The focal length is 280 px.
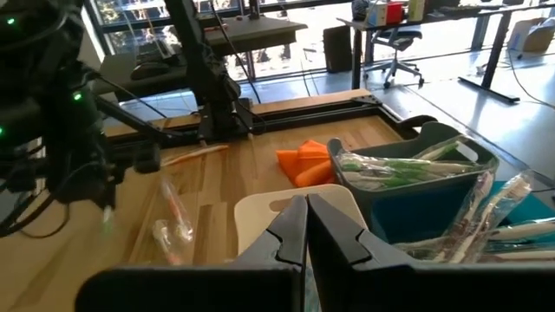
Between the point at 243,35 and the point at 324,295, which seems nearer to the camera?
the point at 324,295

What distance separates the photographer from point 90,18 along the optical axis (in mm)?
3008

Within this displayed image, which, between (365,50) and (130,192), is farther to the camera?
(365,50)

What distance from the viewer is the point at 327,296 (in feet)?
0.25

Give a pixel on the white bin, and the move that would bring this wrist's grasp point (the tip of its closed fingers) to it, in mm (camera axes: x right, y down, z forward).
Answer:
(259, 212), offset (-40, 53, 239)

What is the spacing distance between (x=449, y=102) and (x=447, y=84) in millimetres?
527

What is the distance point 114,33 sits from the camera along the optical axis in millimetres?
3137

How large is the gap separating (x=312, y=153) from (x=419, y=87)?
3104 mm

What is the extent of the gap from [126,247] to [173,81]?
67.0 centimetres

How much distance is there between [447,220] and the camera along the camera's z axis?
13.85 inches

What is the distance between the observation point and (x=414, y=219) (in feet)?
1.14

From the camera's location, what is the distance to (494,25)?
3474 millimetres

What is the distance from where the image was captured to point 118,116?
583 millimetres

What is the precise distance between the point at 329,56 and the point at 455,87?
144.9cm

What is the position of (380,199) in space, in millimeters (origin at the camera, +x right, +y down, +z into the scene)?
(116, 53, 333)

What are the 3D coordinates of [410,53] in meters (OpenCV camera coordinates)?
(1.621, -1.302, 3.547)

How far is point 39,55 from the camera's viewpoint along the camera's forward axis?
0.951 ft

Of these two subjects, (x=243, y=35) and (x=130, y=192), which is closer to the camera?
(x=130, y=192)
